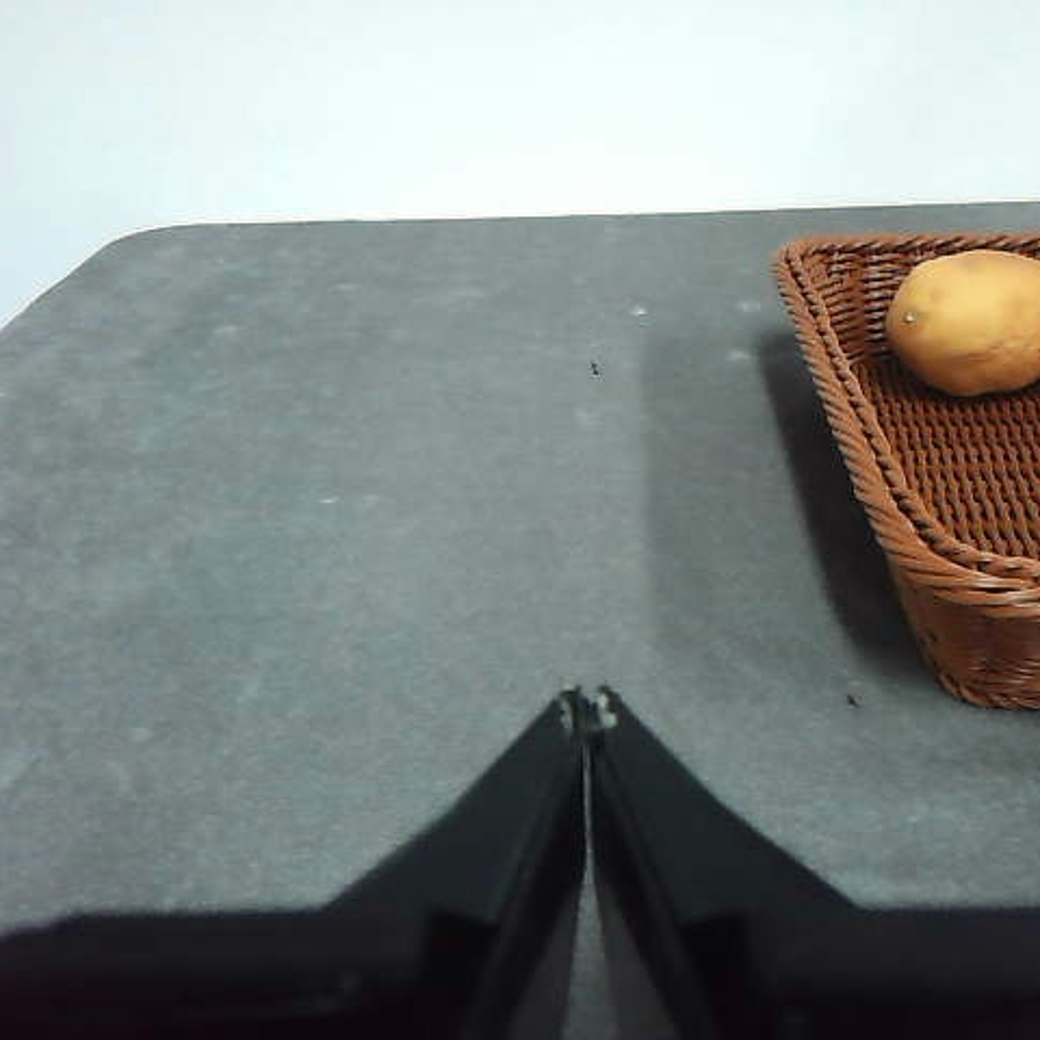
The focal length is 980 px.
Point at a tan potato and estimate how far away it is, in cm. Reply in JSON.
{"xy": [982, 319], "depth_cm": 40.4}
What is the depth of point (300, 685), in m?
0.31
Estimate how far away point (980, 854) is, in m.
0.26
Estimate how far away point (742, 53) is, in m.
0.69
